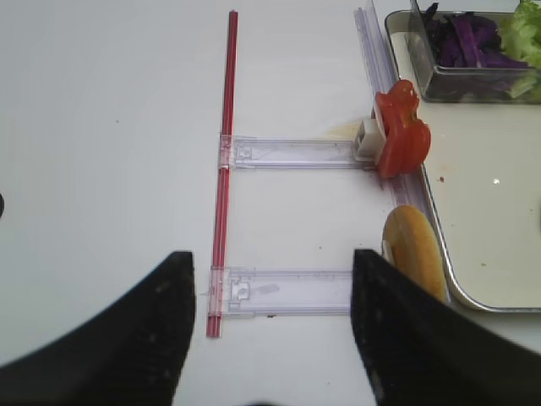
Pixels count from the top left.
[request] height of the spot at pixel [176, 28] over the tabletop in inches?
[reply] 0 in
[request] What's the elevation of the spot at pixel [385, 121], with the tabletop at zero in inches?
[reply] 2 in
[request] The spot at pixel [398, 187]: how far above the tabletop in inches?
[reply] 0 in
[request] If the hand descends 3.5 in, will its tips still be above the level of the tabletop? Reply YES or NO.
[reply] YES
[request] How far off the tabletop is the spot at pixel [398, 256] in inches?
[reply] 2 in
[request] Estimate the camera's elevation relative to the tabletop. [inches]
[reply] 13 in
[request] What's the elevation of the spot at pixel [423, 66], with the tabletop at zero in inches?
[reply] 1 in
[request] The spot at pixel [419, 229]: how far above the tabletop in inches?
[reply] 4 in
